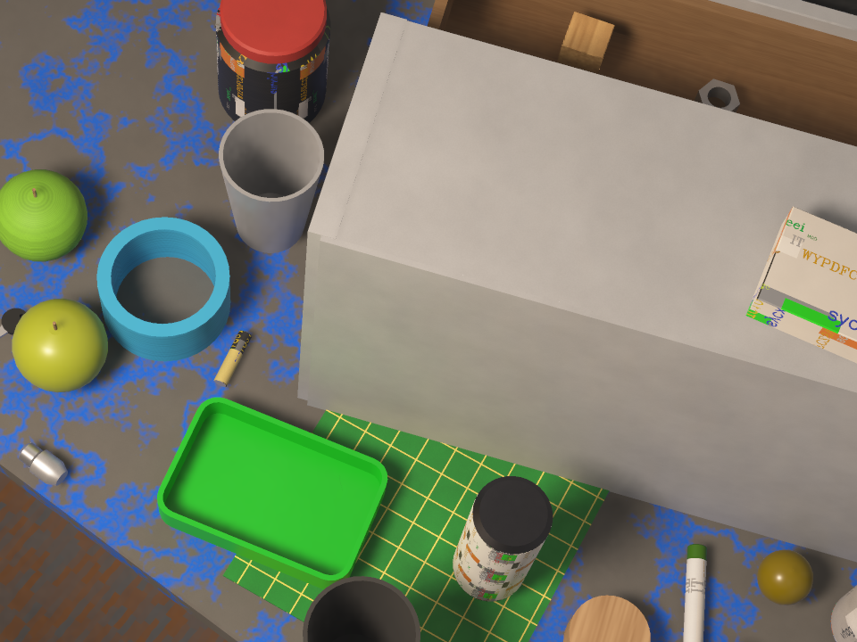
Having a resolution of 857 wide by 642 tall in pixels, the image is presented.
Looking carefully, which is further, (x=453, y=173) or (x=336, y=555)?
(x=336, y=555)

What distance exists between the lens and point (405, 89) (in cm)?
109.7

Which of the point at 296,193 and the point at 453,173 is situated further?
the point at 296,193

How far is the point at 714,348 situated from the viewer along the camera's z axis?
1.047 metres

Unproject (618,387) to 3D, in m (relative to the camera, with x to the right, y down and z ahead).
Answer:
(0.122, 0.043, 1.129)

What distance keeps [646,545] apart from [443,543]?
150 millimetres

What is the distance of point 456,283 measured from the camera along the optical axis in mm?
1054

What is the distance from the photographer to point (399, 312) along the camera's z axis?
3.657 feet

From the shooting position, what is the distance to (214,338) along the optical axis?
131.9 cm

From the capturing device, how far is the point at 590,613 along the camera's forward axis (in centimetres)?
124.2

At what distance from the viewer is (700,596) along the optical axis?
1265 mm

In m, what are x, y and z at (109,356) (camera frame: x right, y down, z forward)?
(-0.237, 0.026, 1.311)

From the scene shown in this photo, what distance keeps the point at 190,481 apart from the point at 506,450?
0.230m

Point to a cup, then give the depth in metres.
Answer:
(270, 170), 1.345 metres

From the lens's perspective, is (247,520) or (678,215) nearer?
(678,215)

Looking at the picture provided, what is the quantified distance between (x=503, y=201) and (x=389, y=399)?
234 millimetres

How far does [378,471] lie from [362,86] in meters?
0.310

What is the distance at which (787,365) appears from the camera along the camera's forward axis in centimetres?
104.7
